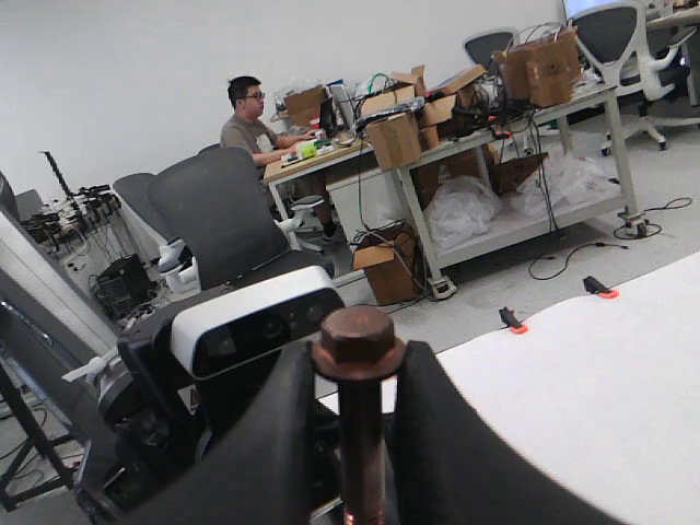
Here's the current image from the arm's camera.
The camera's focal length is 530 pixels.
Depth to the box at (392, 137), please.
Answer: ~2.4 meters
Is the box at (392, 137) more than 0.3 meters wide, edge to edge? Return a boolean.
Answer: false
